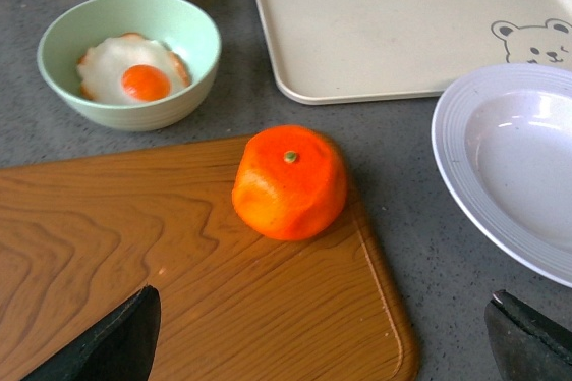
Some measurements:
In the real world, how wide is the orange near (x=291, y=183)? Roughly is fine.
=> 69 millimeters
Depth to the orange near (x=291, y=183), please. Roughly is fine.
=> 232 millimeters
Which is farther away in this picture, the white ridged plate near (x=538, y=169) or the wooden cutting board near (x=112, y=291)?
=> the white ridged plate
